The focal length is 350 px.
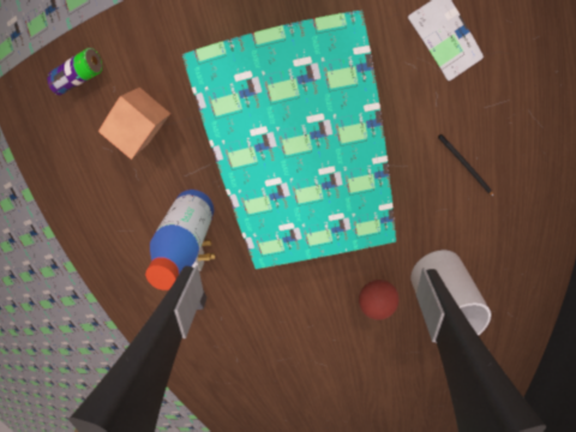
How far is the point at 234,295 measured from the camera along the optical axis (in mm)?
502

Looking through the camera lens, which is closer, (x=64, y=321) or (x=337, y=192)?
(x=337, y=192)

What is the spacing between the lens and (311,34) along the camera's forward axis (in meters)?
0.269

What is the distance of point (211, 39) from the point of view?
32.6 cm

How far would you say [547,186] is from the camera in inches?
15.69

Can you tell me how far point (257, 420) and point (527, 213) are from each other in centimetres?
69.9

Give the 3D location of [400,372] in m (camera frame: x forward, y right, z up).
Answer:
(0.604, 0.216, -0.305)

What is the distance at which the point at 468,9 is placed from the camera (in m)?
0.295

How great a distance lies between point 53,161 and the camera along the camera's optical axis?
0.396 m

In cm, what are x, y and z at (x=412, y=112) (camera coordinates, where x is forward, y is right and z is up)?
(36.1, 13.8, 11.6)

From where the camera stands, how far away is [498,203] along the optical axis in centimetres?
41.5

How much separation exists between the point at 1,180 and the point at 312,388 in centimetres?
147.2

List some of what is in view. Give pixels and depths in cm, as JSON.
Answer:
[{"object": "pencil", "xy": [465, 163], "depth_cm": 38.2}, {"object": "ball", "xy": [378, 299], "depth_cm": 43.8}, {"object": "card", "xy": [447, 36], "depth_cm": 31.3}, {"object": "bottle", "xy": [179, 238], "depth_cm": 33.3}, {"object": "box", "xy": [298, 137], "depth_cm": 31.8}, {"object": "mug", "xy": [456, 286], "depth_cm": 39.0}]

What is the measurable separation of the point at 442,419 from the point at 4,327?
8.055 ft

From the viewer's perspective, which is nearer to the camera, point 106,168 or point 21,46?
point 106,168

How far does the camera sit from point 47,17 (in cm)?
83.9

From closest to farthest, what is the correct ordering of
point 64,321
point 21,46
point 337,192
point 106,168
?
point 337,192, point 106,168, point 21,46, point 64,321

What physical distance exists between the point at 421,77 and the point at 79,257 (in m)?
0.537
